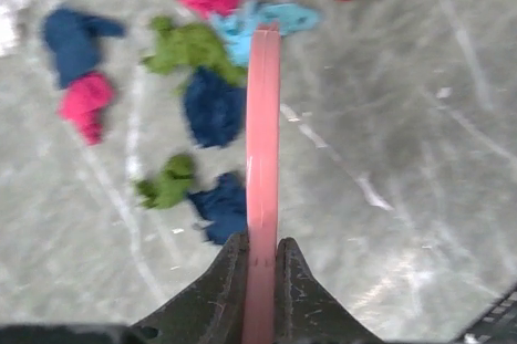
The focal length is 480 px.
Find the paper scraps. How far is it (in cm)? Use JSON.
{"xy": [213, 106], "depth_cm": 34.0}
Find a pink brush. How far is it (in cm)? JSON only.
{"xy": [262, 142], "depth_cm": 14.3}
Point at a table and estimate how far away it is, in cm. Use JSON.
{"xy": [506, 97], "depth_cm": 32.7}
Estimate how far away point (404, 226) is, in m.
0.347
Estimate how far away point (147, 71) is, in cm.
35.8
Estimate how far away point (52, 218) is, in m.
0.384
